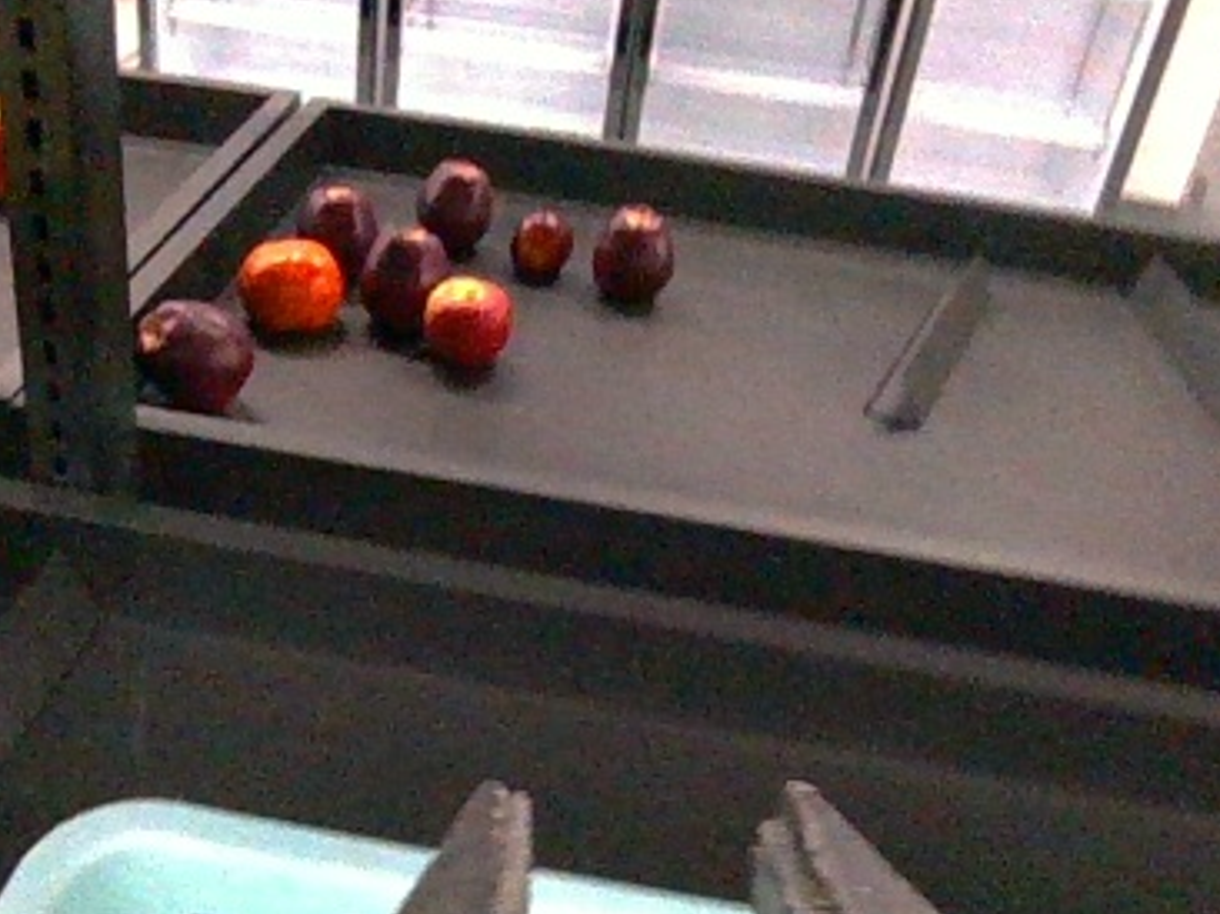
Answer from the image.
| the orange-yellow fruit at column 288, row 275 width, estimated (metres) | 0.092 |
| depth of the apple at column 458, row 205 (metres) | 1.300 |
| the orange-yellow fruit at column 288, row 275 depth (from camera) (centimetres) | 114.4 |
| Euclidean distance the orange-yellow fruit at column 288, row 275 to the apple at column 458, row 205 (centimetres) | 23.1 |
